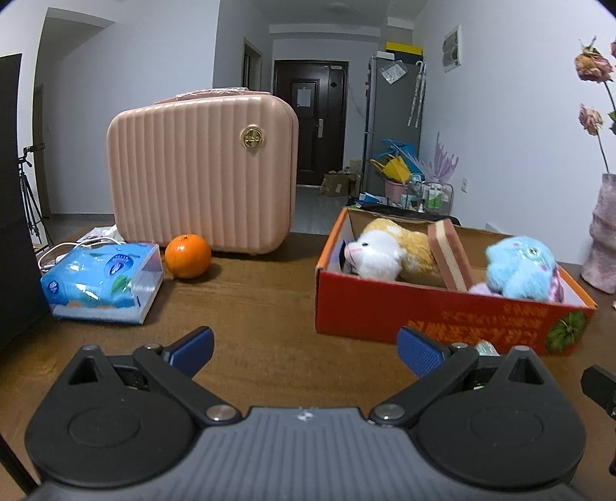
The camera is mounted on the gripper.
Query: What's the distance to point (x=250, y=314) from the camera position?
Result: Approx. 0.31 m
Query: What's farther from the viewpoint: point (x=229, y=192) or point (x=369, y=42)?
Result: Point (x=369, y=42)
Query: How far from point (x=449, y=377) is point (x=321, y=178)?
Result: Approx. 4.79 m
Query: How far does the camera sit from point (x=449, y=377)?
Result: Approx. 0.07 m
